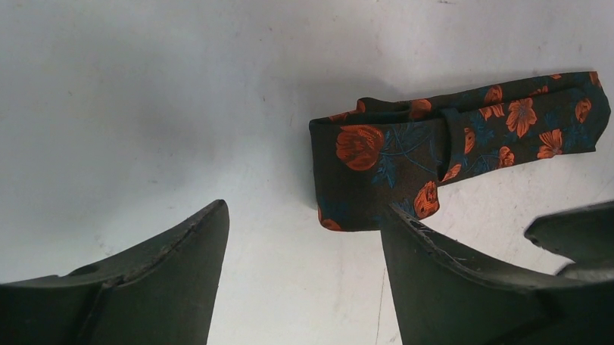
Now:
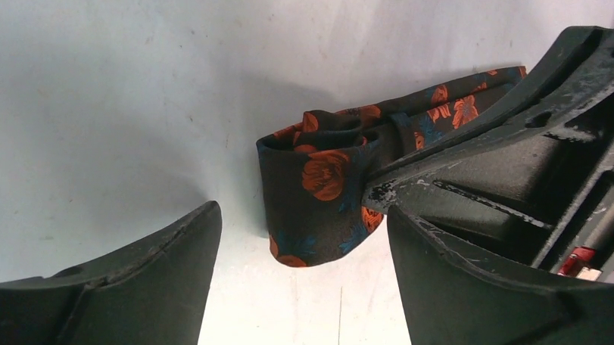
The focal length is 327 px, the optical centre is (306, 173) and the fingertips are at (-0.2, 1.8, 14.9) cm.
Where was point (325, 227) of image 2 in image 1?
[359, 196]
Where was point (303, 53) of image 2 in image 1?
[361, 49]
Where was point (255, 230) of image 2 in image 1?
[308, 201]
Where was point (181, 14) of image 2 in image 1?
[262, 15]
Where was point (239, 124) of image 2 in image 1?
[302, 106]
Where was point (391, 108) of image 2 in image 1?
[442, 103]
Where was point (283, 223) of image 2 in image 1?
[323, 189]
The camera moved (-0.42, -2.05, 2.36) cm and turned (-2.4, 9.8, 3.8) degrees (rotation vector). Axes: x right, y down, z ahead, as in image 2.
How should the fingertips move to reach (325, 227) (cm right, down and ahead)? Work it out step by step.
Same point in image 1: (359, 196)
Lens distortion: small
Corrected for the turn = (359, 196) rotated by (2.4, -9.8, -3.8) degrees = (304, 180)
Parallax in y = 180 - 227 = -47 px
Pixels from centre = 180 - 173 = 7 px
Depth = (focal length * move down - pixels from centre * move ahead) / parallax = (327 * (-2.05) - 7 * 2.36) / (-47) = (-670.35 - 16.52) / (-47) = -686.87 / (-47) = 14.6 cm
Right of the camera = (x - centre x) * depth / focal length = (325 - 306) * 14.6 / 327 = 0.8 cm
Down from the camera = (y - centre y) * depth / focal length = (227 - 173) * 14.6 / 327 = 2.4 cm
From the fingertips = (right, down, depth) - fingertips = (0.8, 2.4, 14.6) - (-0.2, 1.8, 14.9) = (1.0, 0.6, -0.3) cm
Would closing now pinch that exact spot? yes
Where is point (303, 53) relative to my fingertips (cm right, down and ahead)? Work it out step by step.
Same point in image 1: (361, 49)
Lens distortion: small
Corrected for the turn = (361, 49) rotated by (2.4, -9.8, -3.8) degrees = (296, 33)
Parallax in y = 33 - 53 = -20 px
Pixels from centre = 33 - 173 = -140 px
Depth = (focal length * move down - pixels from centre * move ahead) / parallax = (327 * (-2.05) - (-140) * 2.36) / (-20) = (-670.35 - (-330.4)) / (-20) = -339.95 / (-20) = 17.0 cm
Right of the camera = (x - centre x) * depth / focal length = (303 - 306) * 17.0 / 327 = -0.2 cm
Down from the camera = (y - centre y) * depth / focal length = (53 - 173) * 17.0 / 327 = -6.2 cm
From the fingertips = (right, down, depth) - fingertips = (-0.2, -6.2, 17.0) - (-0.2, 1.8, 14.9) = (0.0, -8.0, 2.1) cm
Would closing now pinch that exact spot? no
